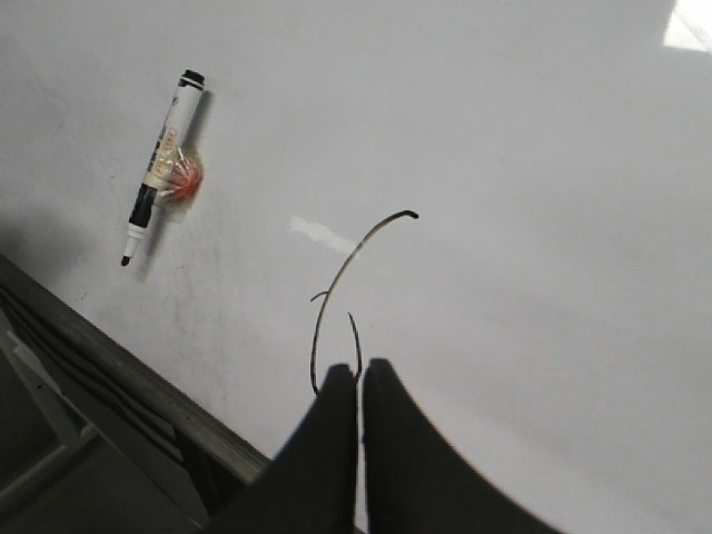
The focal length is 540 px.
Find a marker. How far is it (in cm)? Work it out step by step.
Position in the image: (191, 83)
Edge pixels: (124, 265), (196, 72)
Size in the image = sqrt((196 - 124)^2 + (265 - 72)^2) = 206 px
Physical size ≈ 13.9 cm
Depth = focal length * physical size / size in the image = 540 * 13.9 / 206 = 36.4 cm
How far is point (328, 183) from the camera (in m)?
0.324
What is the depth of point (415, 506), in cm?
6.5
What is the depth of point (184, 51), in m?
0.417
